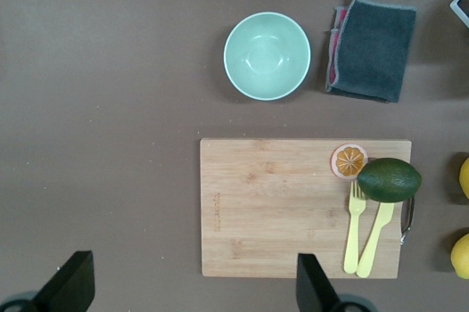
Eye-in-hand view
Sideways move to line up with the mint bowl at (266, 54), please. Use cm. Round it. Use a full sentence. With respect to the gripper tips, the lateral displacement of the mint bowl is 8 cm to the right.
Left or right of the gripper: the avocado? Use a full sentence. Horizontally, the avocado is offset from the gripper to the right.
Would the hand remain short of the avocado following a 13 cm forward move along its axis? Yes.
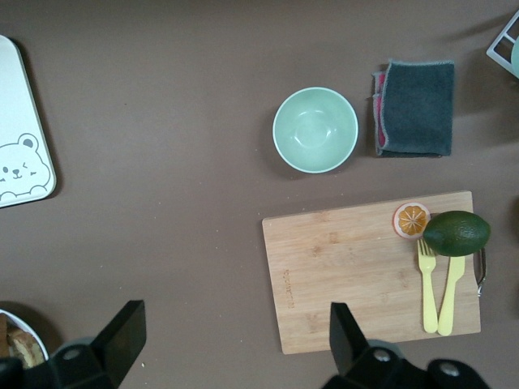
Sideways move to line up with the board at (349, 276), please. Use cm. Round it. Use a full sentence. With respect to the gripper tips, the lateral displacement of the board at (349, 276) is 16 cm to the right.
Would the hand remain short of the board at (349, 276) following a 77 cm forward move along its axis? No.
